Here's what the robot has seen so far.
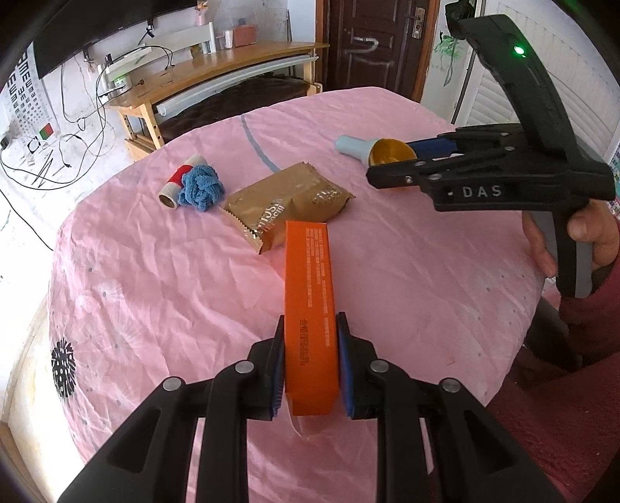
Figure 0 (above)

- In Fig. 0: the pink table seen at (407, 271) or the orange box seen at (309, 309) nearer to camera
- The orange box.
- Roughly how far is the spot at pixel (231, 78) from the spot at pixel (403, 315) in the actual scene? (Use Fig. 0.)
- 1071 millimetres.
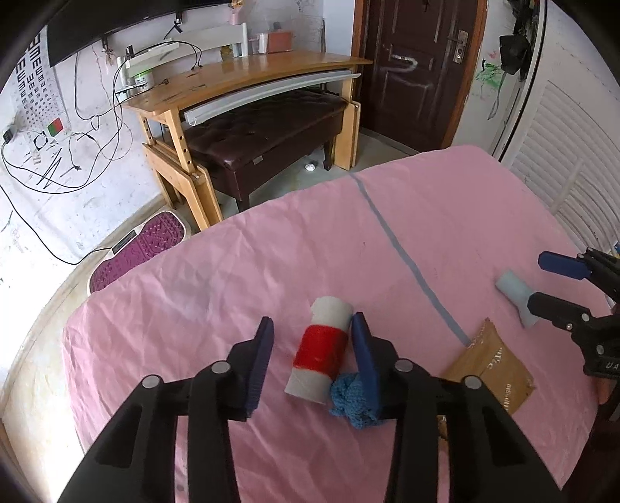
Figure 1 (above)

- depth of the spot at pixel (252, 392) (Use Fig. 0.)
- 69 millimetres.
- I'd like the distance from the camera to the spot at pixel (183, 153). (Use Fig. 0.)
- 224 millimetres.
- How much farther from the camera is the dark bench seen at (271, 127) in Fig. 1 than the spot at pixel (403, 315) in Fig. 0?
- 721 millimetres.
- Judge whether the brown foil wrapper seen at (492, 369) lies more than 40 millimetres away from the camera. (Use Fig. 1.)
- Yep.
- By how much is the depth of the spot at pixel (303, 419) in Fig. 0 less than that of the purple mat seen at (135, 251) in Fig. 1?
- 835 millimetres.
